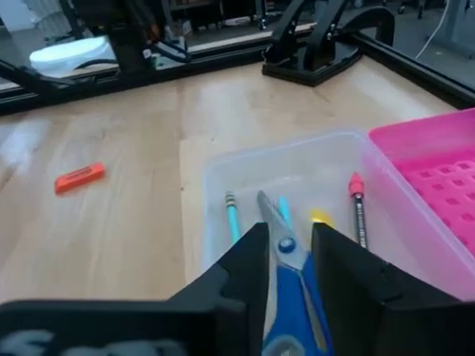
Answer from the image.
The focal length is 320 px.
| fingers-to-blue scissors at (x=298, y=336) vertical offset, gripper frame | 0.079 meters down |
| the blue scissors at (x=298, y=336) forward offset from the fingertips along the gripper's axis | 0.031 meters |
| fingertip-to-blue scissors at (x=298, y=336) lateral offset | 0.010 meters to the right |
